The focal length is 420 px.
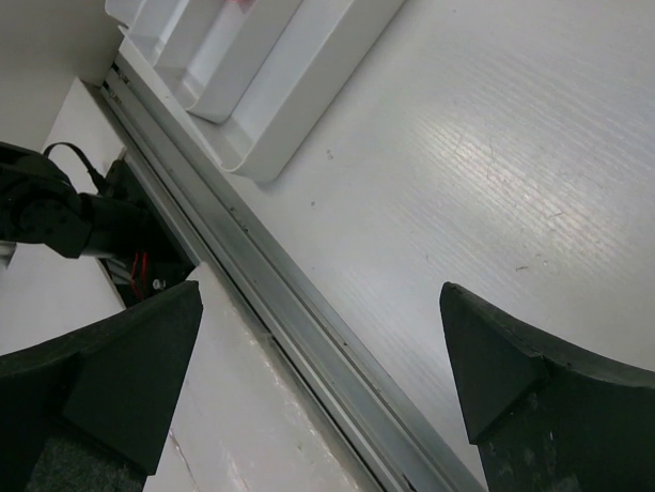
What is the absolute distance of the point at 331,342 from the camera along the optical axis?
0.318m

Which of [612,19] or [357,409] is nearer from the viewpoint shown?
[612,19]

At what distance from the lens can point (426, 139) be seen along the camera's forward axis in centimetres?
28.0

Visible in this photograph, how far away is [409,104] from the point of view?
29.1 cm

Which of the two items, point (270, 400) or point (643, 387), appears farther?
point (270, 400)

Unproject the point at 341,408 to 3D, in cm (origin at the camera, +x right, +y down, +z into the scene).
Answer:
(1.0, 11.9, 31.0)

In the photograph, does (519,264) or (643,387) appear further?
(519,264)

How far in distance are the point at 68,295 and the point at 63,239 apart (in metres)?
0.214

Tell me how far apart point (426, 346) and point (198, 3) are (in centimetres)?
38.3

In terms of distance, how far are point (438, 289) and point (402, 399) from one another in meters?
0.079

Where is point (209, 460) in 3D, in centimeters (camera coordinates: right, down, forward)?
(-10.1, 18.4, 36.3)

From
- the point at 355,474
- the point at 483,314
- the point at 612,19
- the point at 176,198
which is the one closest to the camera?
the point at 483,314

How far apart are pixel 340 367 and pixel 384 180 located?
0.141 metres

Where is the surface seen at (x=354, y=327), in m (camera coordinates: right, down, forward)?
(0.019, 0.058, 0.297)

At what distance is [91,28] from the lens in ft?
1.841

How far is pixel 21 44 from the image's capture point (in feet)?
1.746

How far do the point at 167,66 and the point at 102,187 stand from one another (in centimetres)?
15.9

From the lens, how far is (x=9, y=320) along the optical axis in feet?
2.103

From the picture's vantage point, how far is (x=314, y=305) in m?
0.329

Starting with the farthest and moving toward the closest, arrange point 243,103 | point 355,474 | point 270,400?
1. point 243,103
2. point 270,400
3. point 355,474

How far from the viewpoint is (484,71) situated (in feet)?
0.860

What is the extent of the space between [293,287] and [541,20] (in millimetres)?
252

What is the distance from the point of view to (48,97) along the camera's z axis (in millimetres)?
587
